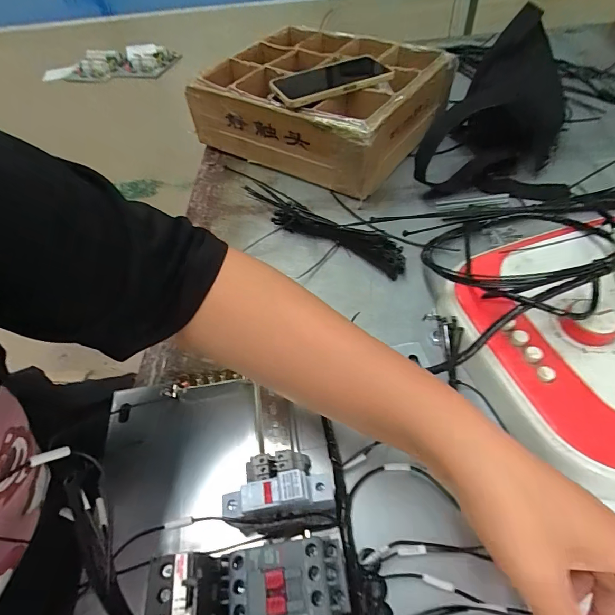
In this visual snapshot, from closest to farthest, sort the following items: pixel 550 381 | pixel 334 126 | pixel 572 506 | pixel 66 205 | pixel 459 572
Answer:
pixel 572 506, pixel 66 205, pixel 459 572, pixel 550 381, pixel 334 126

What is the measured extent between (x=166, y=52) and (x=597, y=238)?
8.495ft

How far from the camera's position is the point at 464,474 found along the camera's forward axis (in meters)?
0.199

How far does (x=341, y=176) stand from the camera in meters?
0.521

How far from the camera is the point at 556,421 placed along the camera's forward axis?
295mm

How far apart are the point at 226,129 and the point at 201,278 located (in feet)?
1.398

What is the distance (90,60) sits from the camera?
83.72 inches

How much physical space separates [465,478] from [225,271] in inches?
7.61

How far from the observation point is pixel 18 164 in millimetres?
206

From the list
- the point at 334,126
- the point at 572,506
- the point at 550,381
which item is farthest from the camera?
the point at 334,126

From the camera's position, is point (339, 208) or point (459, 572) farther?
point (339, 208)

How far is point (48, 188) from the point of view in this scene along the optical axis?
216 mm

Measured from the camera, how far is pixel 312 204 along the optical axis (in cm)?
54.8

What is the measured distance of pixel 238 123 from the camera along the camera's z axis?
1.858ft

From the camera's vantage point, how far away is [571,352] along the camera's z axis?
1.062 feet

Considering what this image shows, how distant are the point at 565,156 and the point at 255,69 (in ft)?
1.659

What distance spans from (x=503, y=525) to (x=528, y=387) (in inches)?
6.15

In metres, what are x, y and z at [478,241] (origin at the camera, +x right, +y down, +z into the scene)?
(0.216, -0.084, 0.474)

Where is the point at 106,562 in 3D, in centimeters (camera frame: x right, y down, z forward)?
(-12.2, 15.5, 22.8)

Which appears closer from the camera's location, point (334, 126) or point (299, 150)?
point (334, 126)

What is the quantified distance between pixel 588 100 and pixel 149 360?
32.24 inches

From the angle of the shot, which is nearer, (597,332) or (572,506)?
(572,506)

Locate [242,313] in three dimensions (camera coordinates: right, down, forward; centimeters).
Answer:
(-4.4, 0.4, 25.2)
